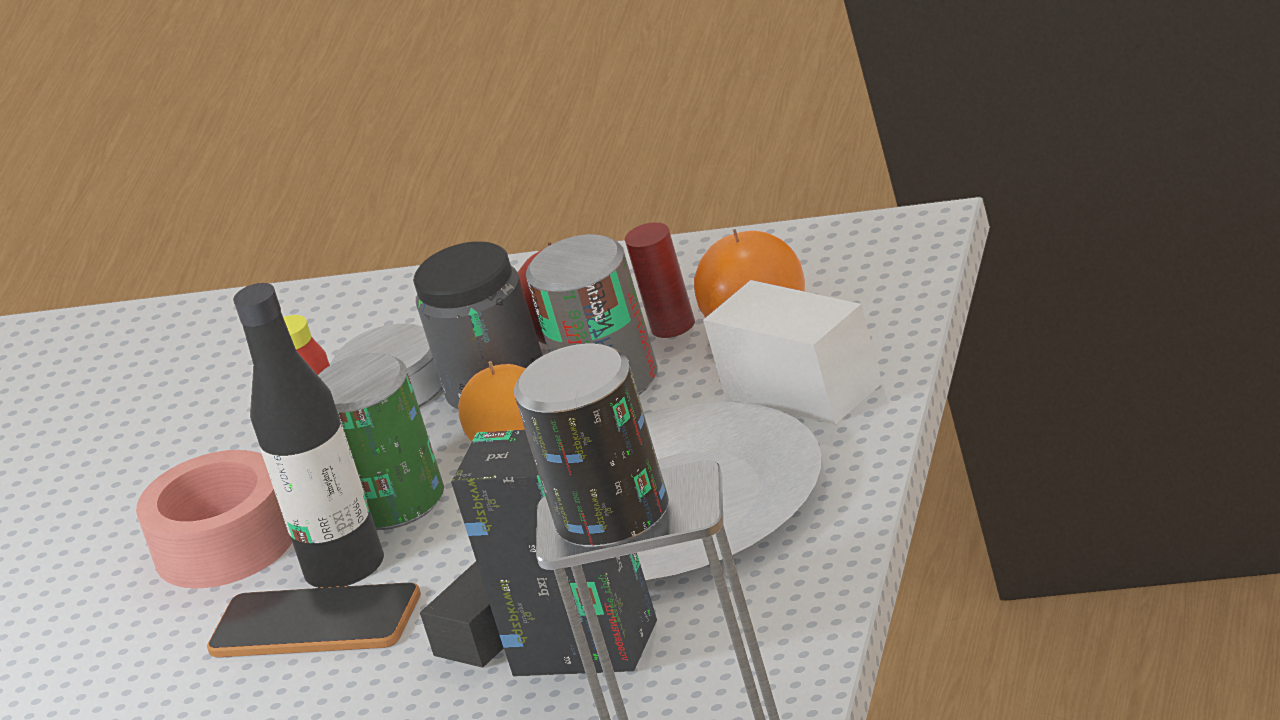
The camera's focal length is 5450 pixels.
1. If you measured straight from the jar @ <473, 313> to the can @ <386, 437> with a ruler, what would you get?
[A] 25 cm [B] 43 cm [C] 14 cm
C
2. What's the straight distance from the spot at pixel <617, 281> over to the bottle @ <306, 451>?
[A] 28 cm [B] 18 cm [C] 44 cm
A
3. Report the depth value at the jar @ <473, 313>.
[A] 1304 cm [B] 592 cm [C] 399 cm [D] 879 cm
C
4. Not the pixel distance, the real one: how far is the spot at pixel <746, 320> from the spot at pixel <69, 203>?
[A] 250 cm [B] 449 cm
A
